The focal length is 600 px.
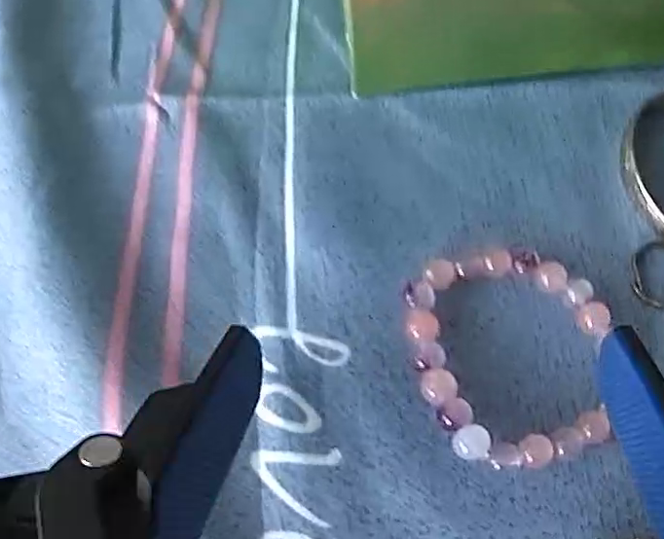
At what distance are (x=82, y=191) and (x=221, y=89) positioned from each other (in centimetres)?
5.6

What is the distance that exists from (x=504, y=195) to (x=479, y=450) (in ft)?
0.231

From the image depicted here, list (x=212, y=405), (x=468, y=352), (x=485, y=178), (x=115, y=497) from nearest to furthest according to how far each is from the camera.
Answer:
1. (x=115, y=497)
2. (x=212, y=405)
3. (x=468, y=352)
4. (x=485, y=178)

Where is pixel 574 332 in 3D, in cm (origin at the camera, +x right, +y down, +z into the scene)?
(6.0, 1.7, 14.1)

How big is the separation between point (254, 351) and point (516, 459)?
0.064 m

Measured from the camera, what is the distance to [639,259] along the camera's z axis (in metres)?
0.146

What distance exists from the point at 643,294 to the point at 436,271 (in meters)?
0.055

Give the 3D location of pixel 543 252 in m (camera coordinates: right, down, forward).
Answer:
(0.055, -0.004, 0.150)

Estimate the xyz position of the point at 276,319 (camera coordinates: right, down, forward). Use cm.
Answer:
(-1.4, 1.3, 15.0)

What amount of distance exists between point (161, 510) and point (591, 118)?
159 mm

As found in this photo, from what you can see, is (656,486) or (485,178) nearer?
(656,486)

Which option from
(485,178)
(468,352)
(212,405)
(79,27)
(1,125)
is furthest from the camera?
(79,27)

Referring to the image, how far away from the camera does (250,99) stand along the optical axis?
18.2cm

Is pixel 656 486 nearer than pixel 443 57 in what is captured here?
Yes

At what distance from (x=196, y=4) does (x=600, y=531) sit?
21.3 cm

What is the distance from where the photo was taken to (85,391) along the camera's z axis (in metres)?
0.145

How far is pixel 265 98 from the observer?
7.16 inches

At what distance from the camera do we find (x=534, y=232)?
6.04 inches

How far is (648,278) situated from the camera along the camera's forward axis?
144 millimetres

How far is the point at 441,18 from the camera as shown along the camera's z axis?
14.8 centimetres

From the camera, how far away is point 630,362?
94 millimetres

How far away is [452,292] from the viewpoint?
149mm
